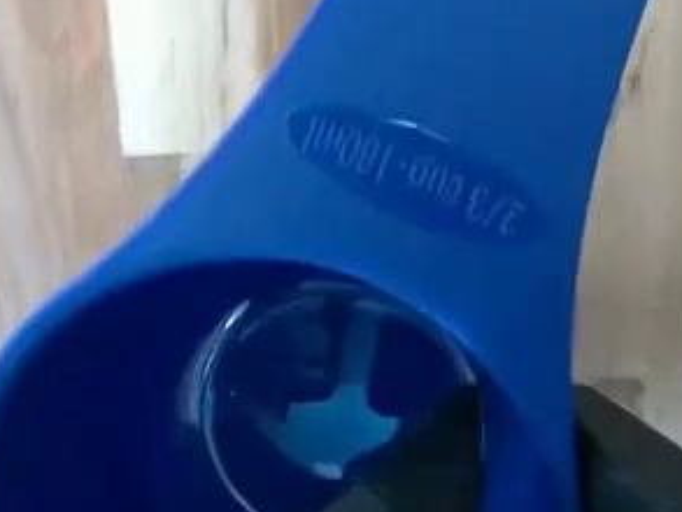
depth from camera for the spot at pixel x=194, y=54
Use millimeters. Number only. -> 132
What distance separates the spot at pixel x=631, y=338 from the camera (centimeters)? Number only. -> 12.4
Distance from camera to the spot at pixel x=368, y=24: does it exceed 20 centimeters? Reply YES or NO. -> NO
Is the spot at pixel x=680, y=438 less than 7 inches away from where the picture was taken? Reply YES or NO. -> YES
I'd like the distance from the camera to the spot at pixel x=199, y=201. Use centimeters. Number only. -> 8.7
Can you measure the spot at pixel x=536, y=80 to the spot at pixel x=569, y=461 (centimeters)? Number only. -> 4.3
